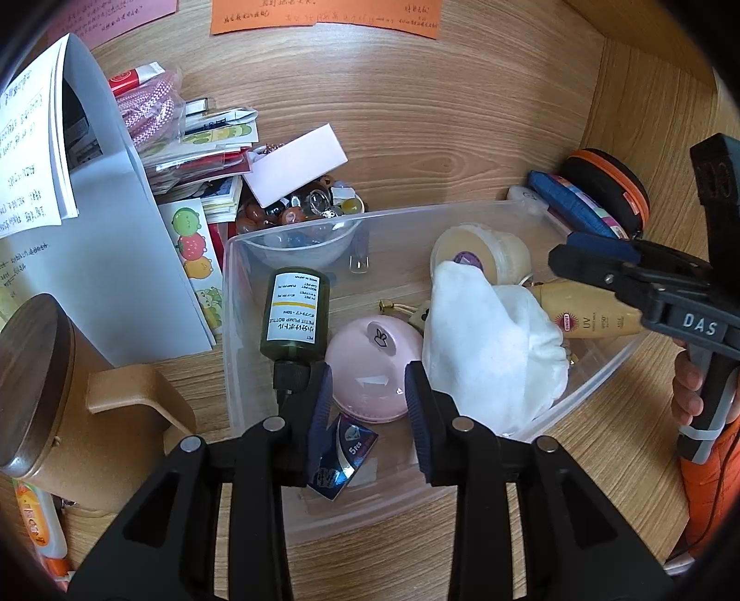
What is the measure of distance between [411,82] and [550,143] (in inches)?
10.13

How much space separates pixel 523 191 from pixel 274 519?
44.4cm

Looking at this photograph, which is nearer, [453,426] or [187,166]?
[453,426]

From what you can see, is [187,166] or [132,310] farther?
[132,310]

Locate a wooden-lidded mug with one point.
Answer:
(51, 393)

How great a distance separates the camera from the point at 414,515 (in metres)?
0.124

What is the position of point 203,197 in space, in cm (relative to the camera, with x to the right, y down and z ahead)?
(-10.0, -6.1, 14.0)

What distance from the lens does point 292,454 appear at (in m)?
0.066

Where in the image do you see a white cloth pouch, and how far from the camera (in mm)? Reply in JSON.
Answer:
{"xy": [490, 351], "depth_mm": 123}

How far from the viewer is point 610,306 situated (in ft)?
0.450

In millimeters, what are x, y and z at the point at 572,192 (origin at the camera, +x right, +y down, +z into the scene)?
(276, -147, 297)

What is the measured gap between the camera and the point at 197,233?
0.461ft

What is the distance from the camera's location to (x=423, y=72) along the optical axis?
0.697 feet

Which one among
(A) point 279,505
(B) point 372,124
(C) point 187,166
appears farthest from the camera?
(B) point 372,124

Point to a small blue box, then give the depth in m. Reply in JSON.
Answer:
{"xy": [345, 455], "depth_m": 0.138}

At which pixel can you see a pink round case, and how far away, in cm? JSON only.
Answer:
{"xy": [375, 370], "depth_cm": 14.5}

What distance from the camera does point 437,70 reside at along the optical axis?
0.701 ft

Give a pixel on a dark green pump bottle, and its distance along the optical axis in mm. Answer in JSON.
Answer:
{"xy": [295, 319], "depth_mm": 156}

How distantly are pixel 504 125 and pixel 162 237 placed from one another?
0.379 m

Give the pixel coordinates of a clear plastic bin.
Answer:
(295,503)

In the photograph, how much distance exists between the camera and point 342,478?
0.130 m

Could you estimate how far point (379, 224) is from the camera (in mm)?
188

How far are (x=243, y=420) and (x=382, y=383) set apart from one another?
0.075 metres
